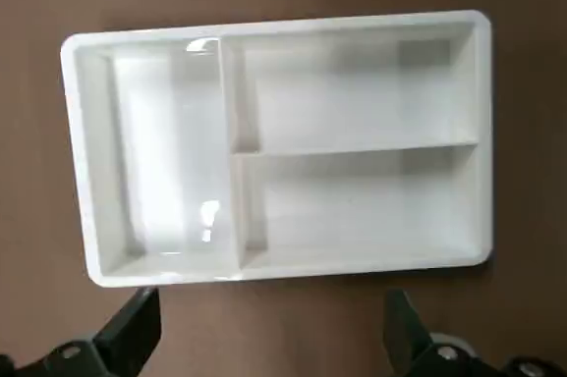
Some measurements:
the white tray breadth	0.15 m
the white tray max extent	0.24 m
